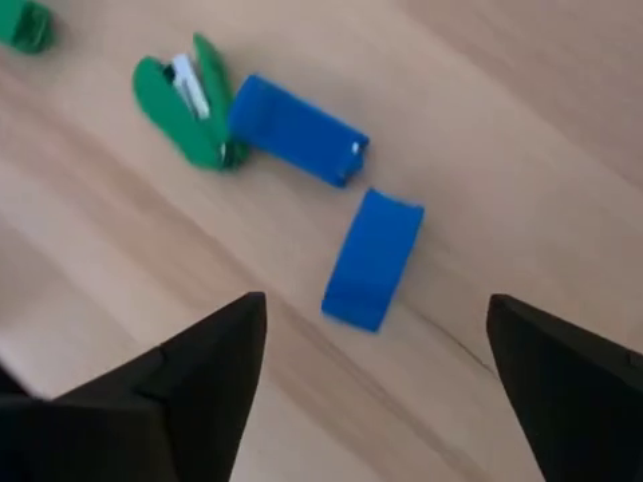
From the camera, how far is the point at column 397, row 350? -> 13.7 cm
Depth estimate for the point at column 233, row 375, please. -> 8.4 cm
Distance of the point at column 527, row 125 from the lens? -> 12.4 cm
